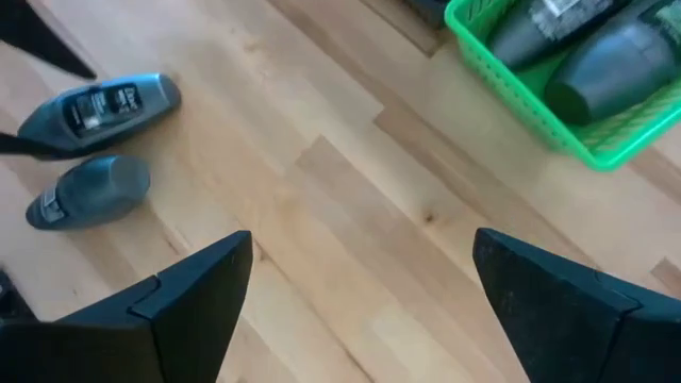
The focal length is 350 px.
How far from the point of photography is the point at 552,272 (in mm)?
75

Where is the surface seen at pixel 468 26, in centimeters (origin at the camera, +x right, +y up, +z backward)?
(7.3, 9.3, -19.4)

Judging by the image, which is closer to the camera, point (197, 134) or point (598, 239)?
point (598, 239)

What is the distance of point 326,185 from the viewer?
0.243 m

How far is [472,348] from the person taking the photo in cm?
21.9

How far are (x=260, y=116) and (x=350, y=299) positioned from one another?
0.146m

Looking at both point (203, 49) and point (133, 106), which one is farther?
point (203, 49)

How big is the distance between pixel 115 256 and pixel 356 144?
0.213 meters

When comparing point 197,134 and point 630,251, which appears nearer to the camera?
point 630,251

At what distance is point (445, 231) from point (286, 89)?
149 mm

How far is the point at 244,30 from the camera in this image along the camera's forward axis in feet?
0.860

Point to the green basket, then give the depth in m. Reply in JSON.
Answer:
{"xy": [553, 118], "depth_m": 0.163}

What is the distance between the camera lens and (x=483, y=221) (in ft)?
0.727

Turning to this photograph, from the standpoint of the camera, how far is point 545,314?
7.7cm

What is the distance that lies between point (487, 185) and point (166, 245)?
238 mm

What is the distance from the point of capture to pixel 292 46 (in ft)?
0.833

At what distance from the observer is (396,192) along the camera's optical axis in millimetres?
234

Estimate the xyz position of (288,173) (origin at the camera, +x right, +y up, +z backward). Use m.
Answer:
(-0.036, 0.012, -0.249)
